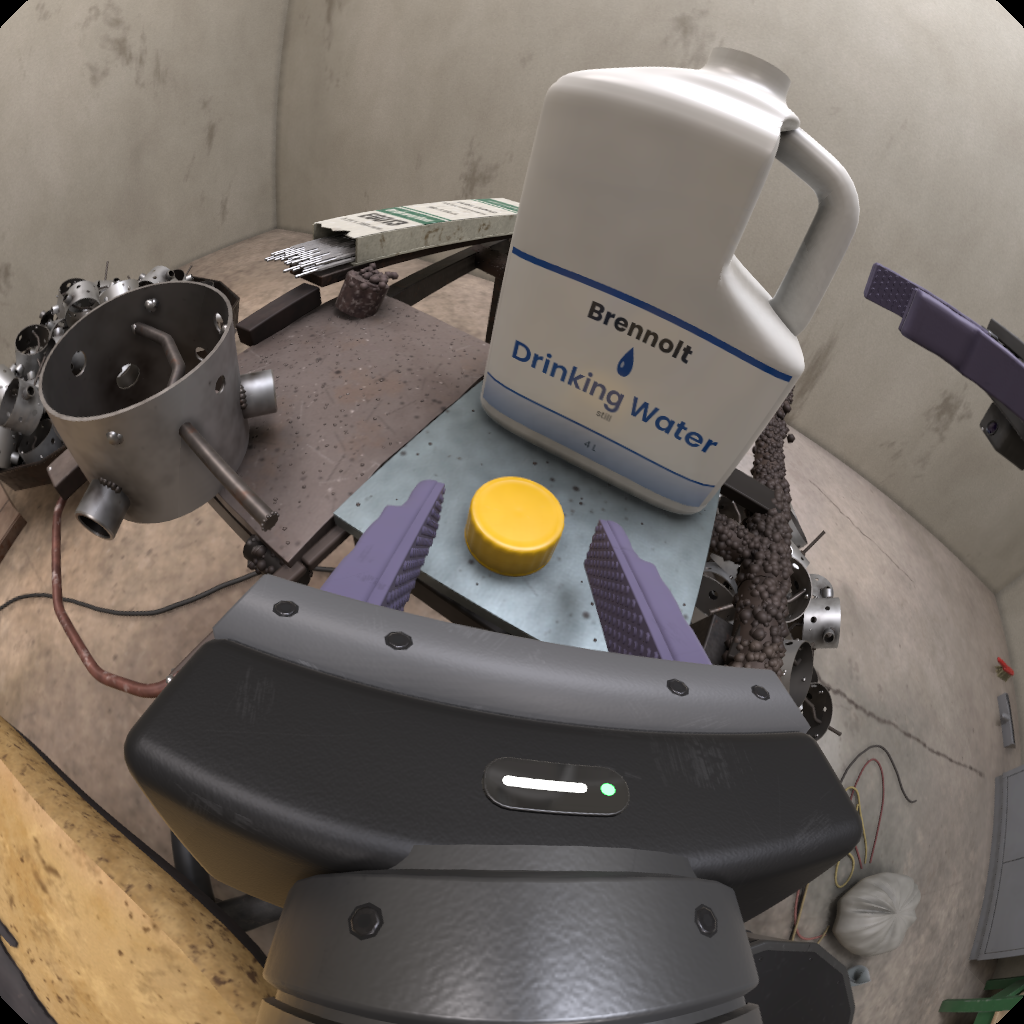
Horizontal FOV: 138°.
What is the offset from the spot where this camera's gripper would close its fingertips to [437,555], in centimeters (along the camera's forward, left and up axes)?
(1.9, 3.9, -1.5)

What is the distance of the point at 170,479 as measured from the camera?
0.164 metres

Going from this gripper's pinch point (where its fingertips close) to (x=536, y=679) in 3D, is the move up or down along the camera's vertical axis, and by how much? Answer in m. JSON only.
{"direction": "down", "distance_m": 0.021}

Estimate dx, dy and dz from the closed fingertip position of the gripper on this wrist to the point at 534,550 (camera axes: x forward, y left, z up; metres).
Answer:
(0.005, -0.008, -0.011)

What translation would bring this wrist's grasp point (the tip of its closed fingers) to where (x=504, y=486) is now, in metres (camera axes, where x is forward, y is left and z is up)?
(0.025, 0.006, 0.019)

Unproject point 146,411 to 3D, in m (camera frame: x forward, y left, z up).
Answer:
(0.128, 0.154, 0.042)

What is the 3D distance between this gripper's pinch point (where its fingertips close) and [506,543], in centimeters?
1.0

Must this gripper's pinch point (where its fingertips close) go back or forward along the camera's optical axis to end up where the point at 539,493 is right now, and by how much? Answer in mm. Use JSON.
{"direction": "forward", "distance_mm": 27}

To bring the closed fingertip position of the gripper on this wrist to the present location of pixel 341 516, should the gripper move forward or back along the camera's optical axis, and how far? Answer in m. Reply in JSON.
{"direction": "forward", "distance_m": 0.021}

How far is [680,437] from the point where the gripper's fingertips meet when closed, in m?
0.100

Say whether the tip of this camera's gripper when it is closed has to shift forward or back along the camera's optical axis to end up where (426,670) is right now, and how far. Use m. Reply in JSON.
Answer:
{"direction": "back", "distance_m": 0.124}

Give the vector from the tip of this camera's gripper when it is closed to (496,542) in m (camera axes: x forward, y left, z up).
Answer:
(0.004, 0.009, -0.008)

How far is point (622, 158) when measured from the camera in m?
0.129

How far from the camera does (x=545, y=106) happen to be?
0.129 m

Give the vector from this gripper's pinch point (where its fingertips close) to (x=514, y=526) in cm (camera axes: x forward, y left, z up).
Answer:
(1.1, 0.1, -0.1)

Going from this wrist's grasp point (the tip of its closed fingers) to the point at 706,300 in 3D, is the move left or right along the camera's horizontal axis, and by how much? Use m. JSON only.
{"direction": "right", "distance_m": 0.083}

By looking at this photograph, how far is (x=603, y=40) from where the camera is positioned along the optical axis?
2.629 feet

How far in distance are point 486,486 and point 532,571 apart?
1.87 inches

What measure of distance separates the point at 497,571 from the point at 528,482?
0.157ft

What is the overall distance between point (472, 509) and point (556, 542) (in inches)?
1.67
